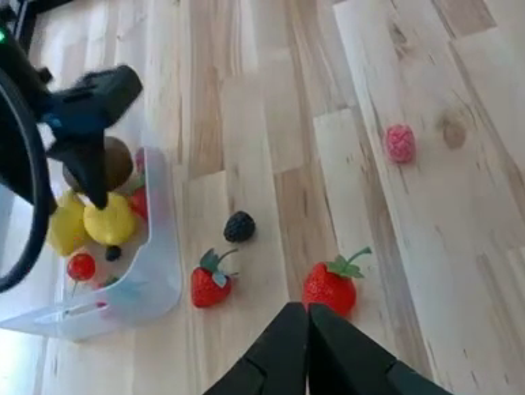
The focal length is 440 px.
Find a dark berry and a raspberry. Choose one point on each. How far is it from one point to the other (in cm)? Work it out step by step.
Dark berry: at (240, 226), depth ≈ 35.2 cm
Raspberry: at (400, 135), depth ≈ 34.9 cm
Difference across the image ≈ 14.7 cm
Depth difference = 35.2 − 34.9 = 0.3 cm
Total distance = √(difference across the image² + depth difference²) = √(14.7² + 0.3²) = 14.7 cm
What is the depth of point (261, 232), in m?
0.366
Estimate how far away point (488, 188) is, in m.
0.325
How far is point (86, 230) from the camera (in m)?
0.393
